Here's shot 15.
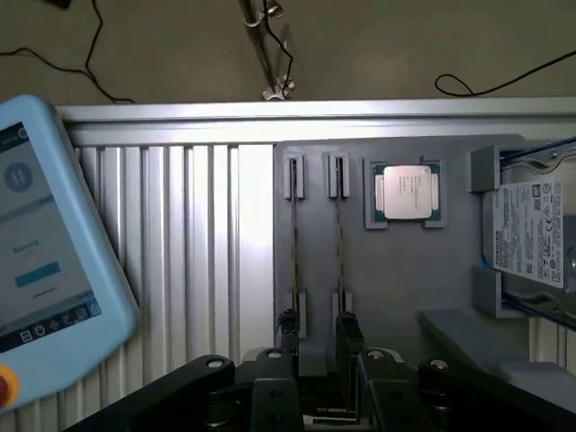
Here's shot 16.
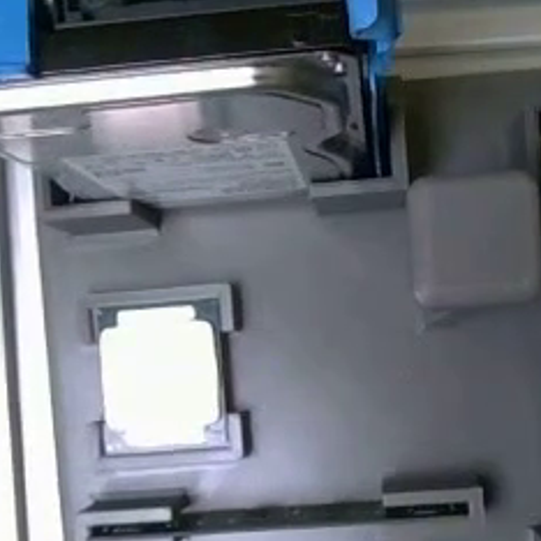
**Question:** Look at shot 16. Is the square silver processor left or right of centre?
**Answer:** left

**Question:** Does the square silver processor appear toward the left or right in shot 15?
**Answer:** right

